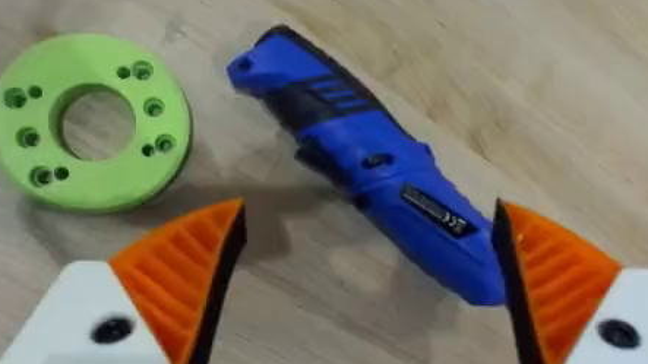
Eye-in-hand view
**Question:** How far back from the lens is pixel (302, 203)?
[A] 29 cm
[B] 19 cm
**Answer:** [A] 29 cm

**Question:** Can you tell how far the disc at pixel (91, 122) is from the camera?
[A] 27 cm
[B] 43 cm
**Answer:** [A] 27 cm

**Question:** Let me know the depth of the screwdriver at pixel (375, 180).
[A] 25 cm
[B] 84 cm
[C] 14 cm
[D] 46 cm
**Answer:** [A] 25 cm

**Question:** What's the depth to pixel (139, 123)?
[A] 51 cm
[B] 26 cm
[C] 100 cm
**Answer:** [B] 26 cm

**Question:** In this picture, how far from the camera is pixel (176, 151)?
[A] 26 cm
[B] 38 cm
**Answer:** [A] 26 cm

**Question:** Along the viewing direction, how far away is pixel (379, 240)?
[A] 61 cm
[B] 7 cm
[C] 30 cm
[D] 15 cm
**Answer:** [C] 30 cm

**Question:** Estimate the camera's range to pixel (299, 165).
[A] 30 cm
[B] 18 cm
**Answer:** [A] 30 cm

